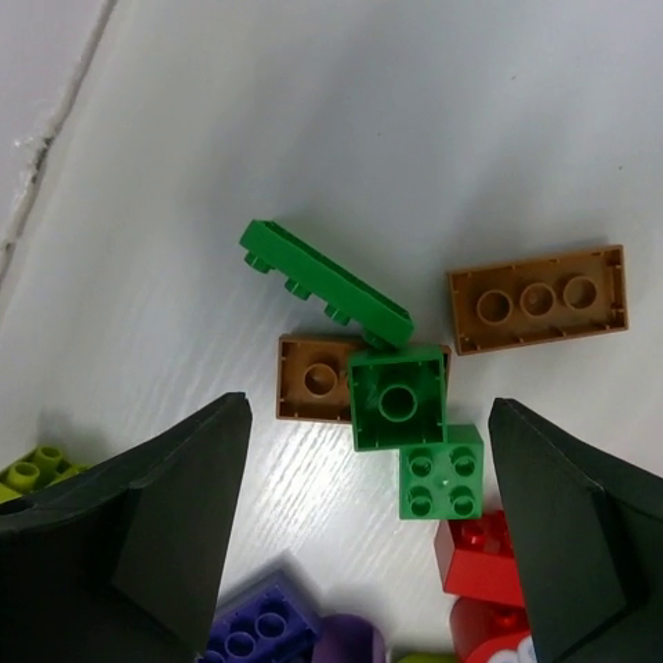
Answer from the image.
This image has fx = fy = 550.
[request] To shrink the gap between the green brick at [439, 475] and the purple brick at [271, 625], which way in the picture should the green brick at [439, 475] be slid, left or right?
[reply] Left
[request] Imagine a barrier running down the left edge of the frame. Which would be nearer to it sideways, the purple brick at [271, 625] or the green brick at [439, 475]?
[reply] The purple brick
